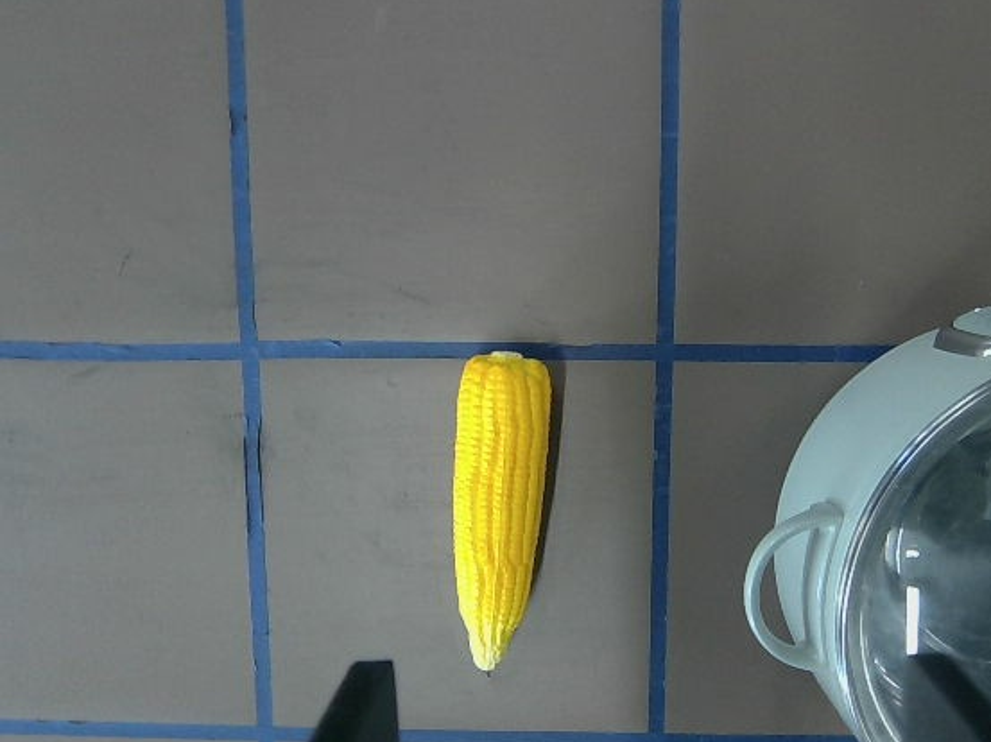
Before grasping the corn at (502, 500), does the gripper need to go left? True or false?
True.

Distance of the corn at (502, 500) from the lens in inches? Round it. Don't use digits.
Seventeen inches.

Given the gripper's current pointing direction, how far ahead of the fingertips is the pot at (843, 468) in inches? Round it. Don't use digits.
Nine inches.

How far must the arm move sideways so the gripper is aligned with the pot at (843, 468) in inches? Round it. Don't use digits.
Four inches right.

